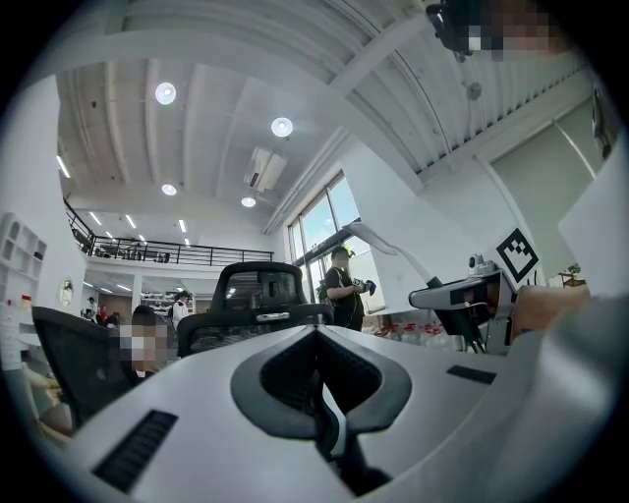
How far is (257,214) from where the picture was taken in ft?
19.588

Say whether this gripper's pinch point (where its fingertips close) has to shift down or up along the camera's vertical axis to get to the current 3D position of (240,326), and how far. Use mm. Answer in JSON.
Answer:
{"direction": "down", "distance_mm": 141}

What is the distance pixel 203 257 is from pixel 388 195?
564.4 cm

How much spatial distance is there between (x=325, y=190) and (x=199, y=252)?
15.402 feet

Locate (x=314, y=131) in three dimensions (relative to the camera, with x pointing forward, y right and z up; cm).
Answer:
(327.3, 5.4, 324.8)

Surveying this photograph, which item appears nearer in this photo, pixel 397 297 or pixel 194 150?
pixel 397 297

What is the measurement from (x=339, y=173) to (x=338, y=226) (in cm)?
154.7

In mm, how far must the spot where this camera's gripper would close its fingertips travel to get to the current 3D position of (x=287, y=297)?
363

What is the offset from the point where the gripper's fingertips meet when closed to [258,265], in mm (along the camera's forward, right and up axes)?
(316, -168, 18)

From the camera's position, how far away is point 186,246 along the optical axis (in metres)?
4.144

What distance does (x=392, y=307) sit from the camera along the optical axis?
88.12 inches

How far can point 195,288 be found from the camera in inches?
160.28

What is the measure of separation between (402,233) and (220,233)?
18.370ft

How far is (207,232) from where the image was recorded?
15.296ft

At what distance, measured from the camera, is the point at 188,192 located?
4.215m

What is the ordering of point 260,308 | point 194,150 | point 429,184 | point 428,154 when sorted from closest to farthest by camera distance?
point 260,308
point 428,154
point 429,184
point 194,150

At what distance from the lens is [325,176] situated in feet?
12.886

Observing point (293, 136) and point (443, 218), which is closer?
point (443, 218)

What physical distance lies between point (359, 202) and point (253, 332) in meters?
3.172

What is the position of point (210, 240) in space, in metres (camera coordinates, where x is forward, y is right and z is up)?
(4.722, -3.657, 0.495)

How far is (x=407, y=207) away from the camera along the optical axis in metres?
2.180

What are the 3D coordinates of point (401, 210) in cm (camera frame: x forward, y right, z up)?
(226.3, 150.4, 73.7)

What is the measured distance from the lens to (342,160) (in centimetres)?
347.9

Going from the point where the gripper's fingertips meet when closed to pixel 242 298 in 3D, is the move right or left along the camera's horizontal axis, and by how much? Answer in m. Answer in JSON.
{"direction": "left", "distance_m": 0.211}

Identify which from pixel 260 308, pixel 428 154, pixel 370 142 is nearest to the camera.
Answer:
pixel 260 308

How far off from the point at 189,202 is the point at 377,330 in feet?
21.297

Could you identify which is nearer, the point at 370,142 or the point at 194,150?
the point at 370,142
